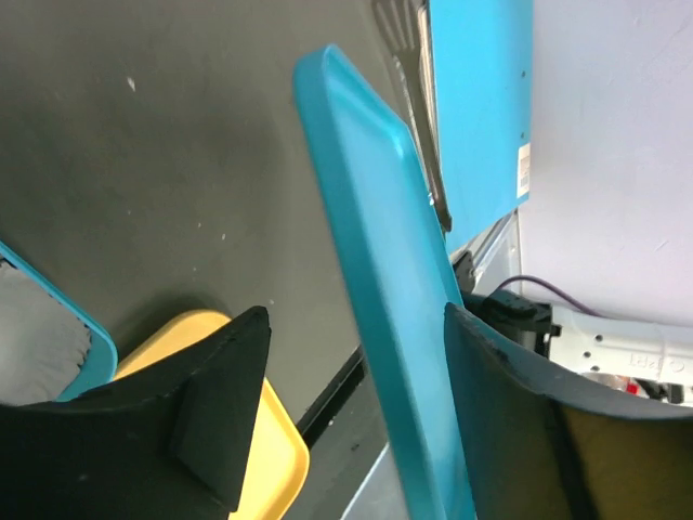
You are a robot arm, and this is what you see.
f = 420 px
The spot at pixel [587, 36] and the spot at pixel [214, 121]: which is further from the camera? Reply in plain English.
The farther one is the spot at pixel [587, 36].
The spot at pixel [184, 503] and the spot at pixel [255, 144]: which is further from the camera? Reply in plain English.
The farther one is the spot at pixel [255, 144].
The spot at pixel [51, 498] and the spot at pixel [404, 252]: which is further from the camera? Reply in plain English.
The farther one is the spot at pixel [404, 252].
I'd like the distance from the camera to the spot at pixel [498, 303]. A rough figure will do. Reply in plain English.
Depth: 50 centimeters.
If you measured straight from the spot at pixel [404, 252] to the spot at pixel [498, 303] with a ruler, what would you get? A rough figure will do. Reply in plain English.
I'd say 31 centimeters.
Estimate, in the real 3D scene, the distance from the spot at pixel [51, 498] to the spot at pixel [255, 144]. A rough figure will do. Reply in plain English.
About 28 centimeters.
